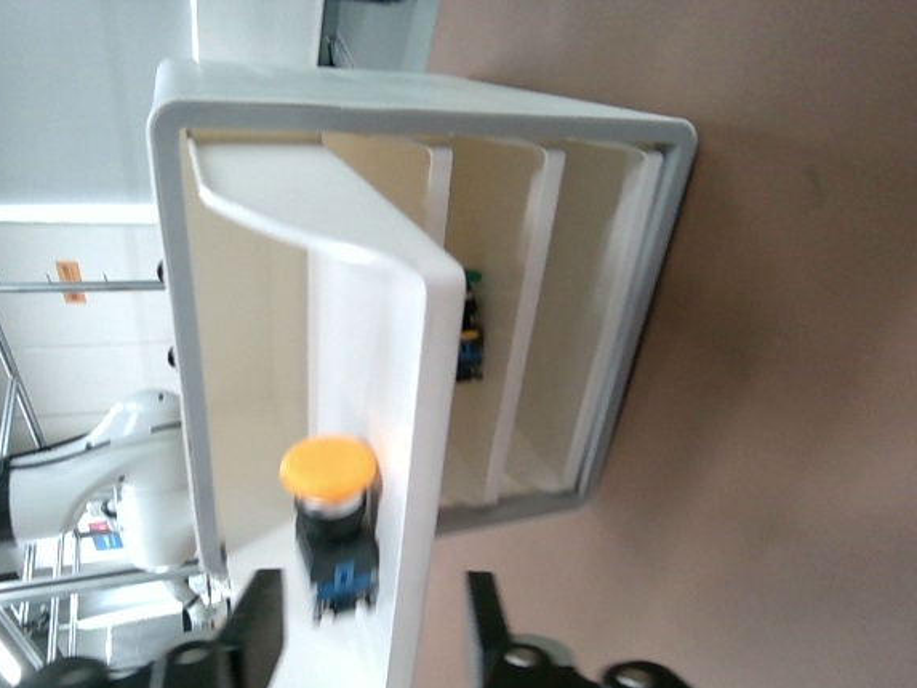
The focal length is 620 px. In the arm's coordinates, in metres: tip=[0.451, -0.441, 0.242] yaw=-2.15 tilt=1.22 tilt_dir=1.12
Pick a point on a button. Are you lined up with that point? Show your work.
Button: pixel (327, 498)
Where the gripper would land if lowered straight down: right of the image
Offset right in the image ≈ -0.087 m
Offset up in the image ≈ 0.003 m
Image right, in the arm's axes = (cos(yaw), sin(yaw)) = (cos(-2.15), sin(-2.15)) = (-0.547, -0.837)
Image up, in the arm's axes = (-sin(yaw), cos(yaw)) = (0.837, -0.547)
Move = offset right · image right + offset up · image up = -0.087 · (-0.547, -0.837) + 0.003 · (0.837, -0.547) = (0.050, 0.071) m
Target = tip + move = (0.451, -0.441) + (0.050, 0.071) = (0.501, -0.370) m
Length of the move = √(0.050² + 0.071²) = 0.087 m
Lined up (within 0.02 m)? 0.087 ≥ 0.02, so no
